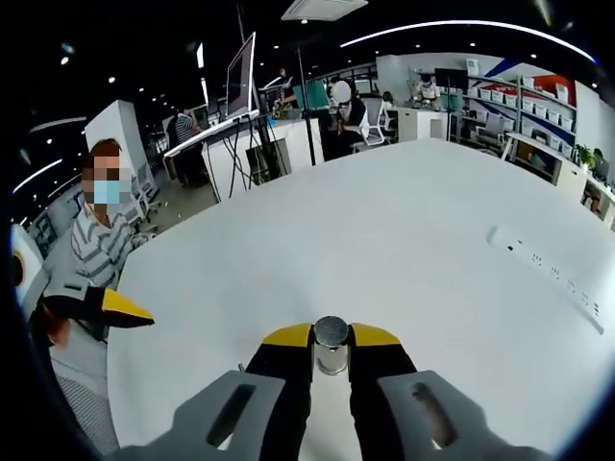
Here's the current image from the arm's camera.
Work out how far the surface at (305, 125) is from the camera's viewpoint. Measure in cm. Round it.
175
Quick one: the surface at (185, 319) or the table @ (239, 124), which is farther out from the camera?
table @ (239, 124)
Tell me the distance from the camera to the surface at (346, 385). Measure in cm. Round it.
13
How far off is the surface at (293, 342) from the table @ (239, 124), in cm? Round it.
50
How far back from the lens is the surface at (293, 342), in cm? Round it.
9
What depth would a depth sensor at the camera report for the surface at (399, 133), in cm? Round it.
297
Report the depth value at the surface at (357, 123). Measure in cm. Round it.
206
